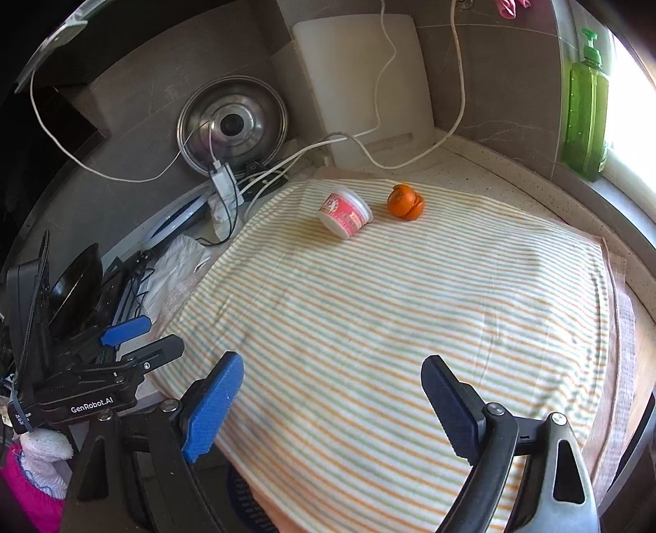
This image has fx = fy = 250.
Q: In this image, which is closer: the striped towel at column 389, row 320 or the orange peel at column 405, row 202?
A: The striped towel
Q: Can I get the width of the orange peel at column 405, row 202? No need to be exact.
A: Approximately 5 cm
